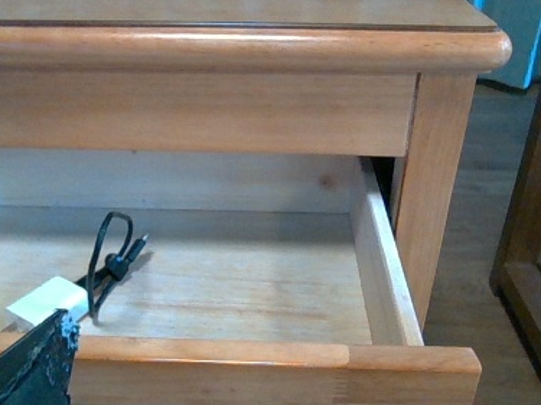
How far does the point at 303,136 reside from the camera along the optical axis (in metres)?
0.395

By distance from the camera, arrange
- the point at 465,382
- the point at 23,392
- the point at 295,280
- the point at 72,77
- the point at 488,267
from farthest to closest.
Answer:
the point at 488,267 → the point at 295,280 → the point at 72,77 → the point at 465,382 → the point at 23,392

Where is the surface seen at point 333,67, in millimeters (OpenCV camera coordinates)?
(39, -85, 359)

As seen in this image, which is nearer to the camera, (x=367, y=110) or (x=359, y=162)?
(x=367, y=110)

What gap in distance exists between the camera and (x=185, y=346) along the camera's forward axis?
250 mm

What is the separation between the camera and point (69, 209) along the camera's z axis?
0.535m

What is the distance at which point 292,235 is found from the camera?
0.508 m

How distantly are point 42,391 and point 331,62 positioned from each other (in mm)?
304

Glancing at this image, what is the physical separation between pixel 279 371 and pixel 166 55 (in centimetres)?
20.5

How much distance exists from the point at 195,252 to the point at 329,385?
0.252 metres

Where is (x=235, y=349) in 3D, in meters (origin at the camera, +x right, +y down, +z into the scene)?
(-0.015, 0.064, 0.250)

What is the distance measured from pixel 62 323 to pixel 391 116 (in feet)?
1.072

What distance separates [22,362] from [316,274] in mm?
392

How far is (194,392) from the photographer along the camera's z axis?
0.834 ft

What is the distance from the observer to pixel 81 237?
1.643ft

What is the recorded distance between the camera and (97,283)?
436 mm

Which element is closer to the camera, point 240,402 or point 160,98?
point 240,402

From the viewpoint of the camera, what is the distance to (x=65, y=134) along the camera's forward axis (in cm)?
39.6

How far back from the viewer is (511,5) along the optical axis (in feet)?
5.094

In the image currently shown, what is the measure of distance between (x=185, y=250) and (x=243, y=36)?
0.676 ft

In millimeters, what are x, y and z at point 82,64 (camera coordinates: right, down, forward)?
(-119, -88, 358)

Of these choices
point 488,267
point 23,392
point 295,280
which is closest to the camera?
point 23,392
